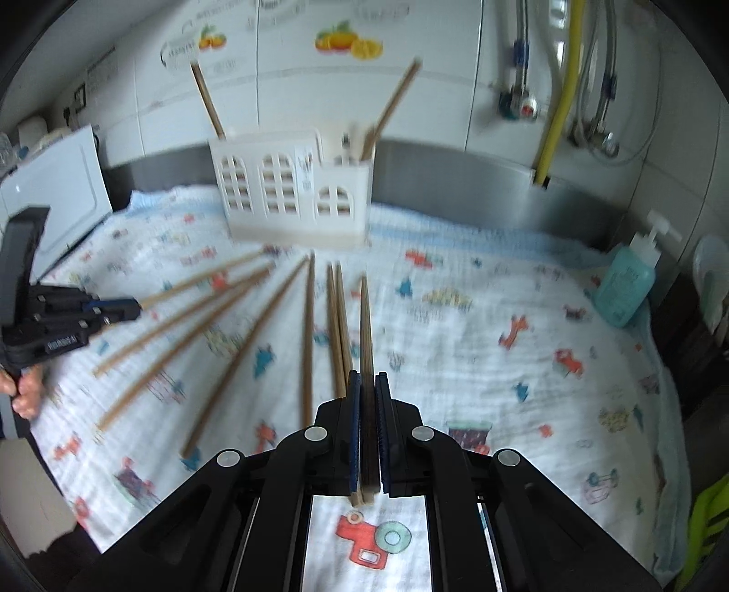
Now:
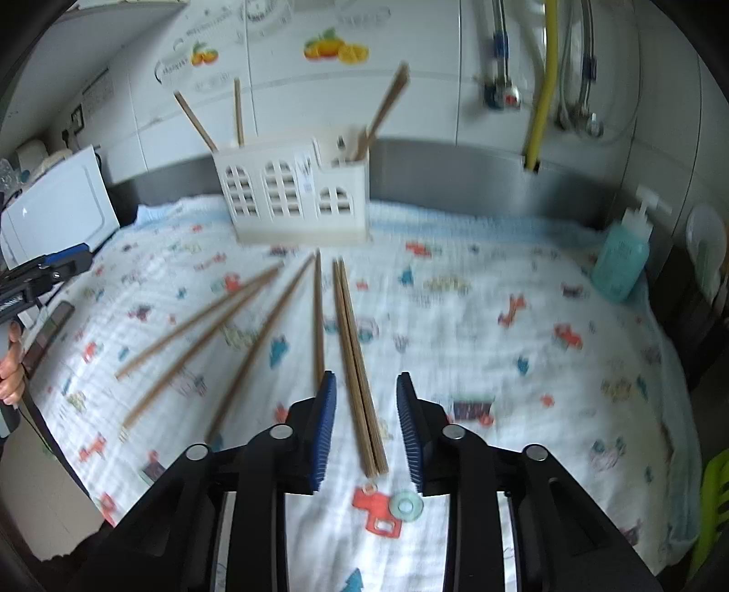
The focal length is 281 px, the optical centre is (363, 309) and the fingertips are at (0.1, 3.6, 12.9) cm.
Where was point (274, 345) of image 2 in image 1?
[260, 354]
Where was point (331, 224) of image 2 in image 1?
[328, 226]
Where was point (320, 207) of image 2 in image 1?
[319, 207]
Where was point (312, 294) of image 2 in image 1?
[303, 300]
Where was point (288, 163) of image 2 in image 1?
[287, 157]
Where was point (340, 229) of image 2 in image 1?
[337, 231]
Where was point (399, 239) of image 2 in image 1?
[399, 246]
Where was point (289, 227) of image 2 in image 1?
[284, 225]
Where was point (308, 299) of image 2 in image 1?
[299, 305]
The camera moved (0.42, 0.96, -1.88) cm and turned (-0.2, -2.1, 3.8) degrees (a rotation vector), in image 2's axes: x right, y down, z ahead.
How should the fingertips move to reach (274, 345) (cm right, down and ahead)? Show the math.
Match in image 1: (260, 354)
Lens distortion: too large to triangulate
Estimated depth: about 23.7 cm
Right of the camera: about -7.8 cm
Down from the camera: about 3.2 cm
Offset = (right, down, depth) - fingertips = (-7.8, 3.2, 23.7) - (0.1, 3.6, 12.9) = (-7.9, -0.4, 10.8) cm
Is that point where the fingertips would close? no
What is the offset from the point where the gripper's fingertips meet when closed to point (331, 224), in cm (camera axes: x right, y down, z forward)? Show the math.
Match in image 1: (328, 226)
Lens distortion: small
Corrected for the turn = (328, 226) rotated by (0.2, 2.1, -3.8) degrees = (333, 227)
Shift in y = 227 - 224 = 3 px, too small to triangulate
Estimated depth: about 33.0 cm
Right of the camera: about -4.0 cm
Down from the camera: about -10.4 cm
Offset = (right, down, depth) - fingertips = (-4.0, -10.4, 33.0) - (0.1, 3.6, 12.9) = (-4.1, -14.0, 20.1) cm
Is that point where the fingertips would close? no
